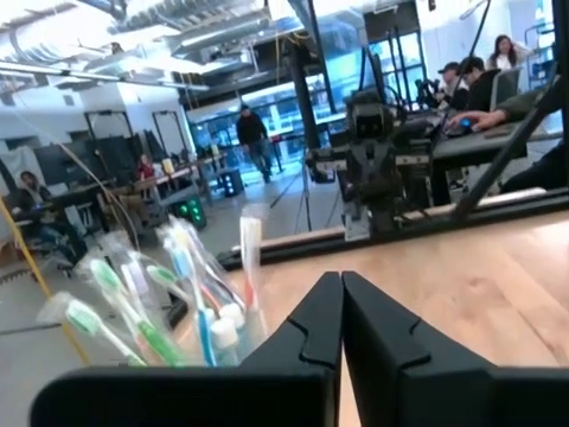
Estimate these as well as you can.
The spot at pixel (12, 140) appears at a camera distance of 4.94 m.
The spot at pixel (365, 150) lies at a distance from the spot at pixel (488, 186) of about 0.29 m.
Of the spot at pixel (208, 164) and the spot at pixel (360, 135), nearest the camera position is the spot at pixel (360, 135).
